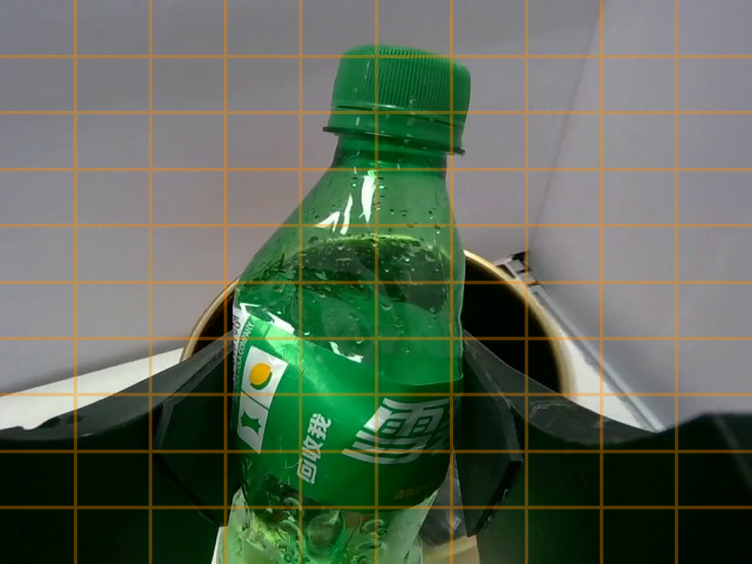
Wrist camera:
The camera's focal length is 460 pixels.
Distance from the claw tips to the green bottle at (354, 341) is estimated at 54 millimetres.
